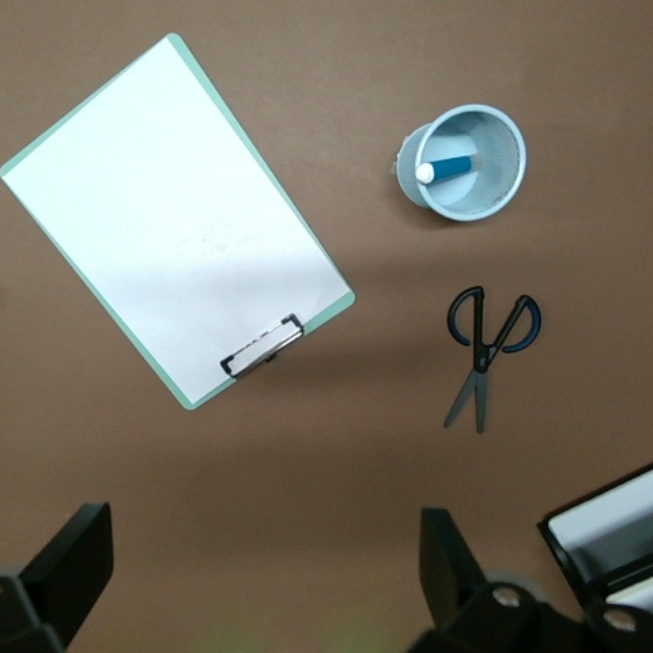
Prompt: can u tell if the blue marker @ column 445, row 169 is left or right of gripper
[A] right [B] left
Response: [A]

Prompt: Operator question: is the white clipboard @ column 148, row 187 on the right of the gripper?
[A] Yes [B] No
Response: [B]

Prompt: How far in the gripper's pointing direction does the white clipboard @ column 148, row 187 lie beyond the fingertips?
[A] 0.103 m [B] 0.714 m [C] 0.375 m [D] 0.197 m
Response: [C]

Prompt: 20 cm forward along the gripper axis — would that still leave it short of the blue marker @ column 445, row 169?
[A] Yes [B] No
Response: [A]

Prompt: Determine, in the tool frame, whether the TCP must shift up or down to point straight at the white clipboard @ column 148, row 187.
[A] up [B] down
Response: [A]

